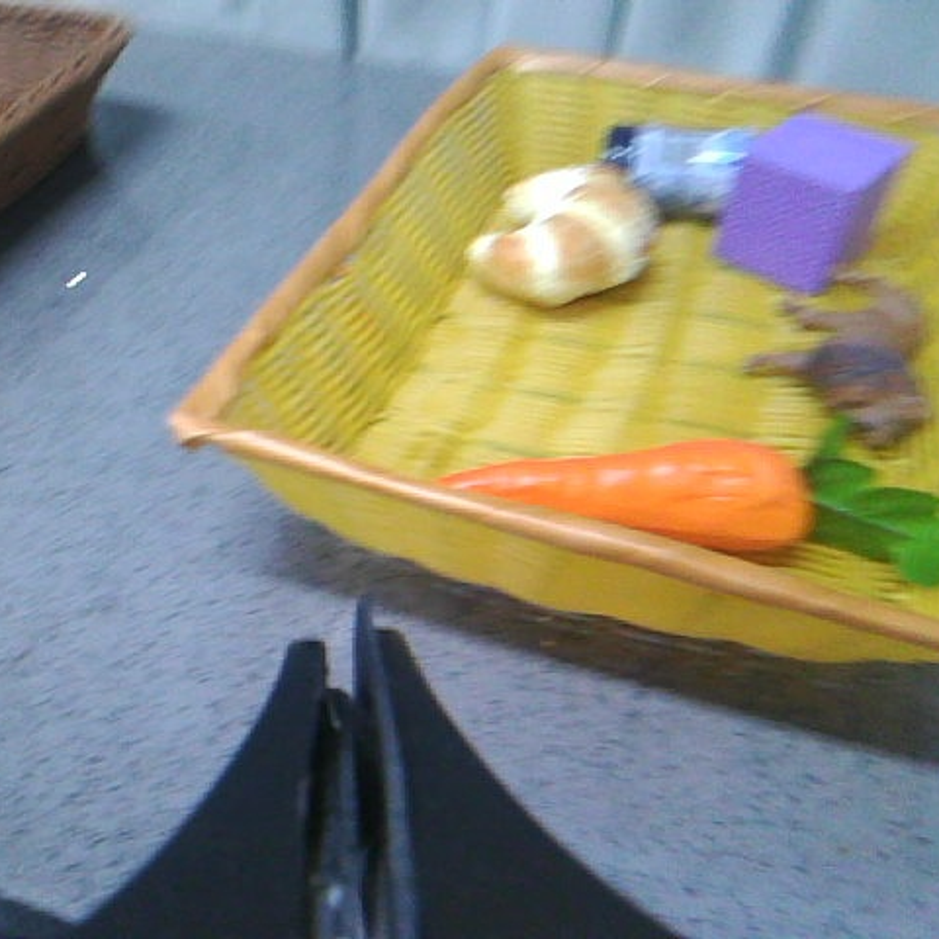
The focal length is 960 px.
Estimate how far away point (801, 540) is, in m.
0.361
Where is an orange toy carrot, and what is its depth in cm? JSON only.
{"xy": [720, 493], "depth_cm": 33.5}
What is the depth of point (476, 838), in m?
0.072
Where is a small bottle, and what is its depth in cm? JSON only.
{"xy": [685, 167], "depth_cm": 51.8}
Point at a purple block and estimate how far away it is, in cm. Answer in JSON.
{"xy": [816, 175], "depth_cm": 45.6}
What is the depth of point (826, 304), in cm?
48.2
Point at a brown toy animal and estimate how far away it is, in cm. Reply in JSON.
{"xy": [855, 370], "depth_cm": 40.6}
